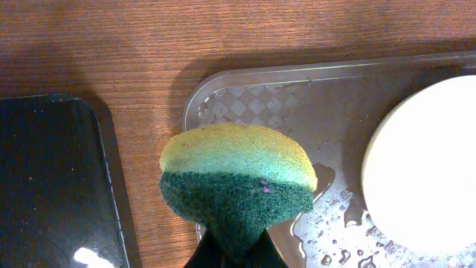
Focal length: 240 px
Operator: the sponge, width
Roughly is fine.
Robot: Approximately 2 in
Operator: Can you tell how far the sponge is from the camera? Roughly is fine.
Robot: Approximately 3 in
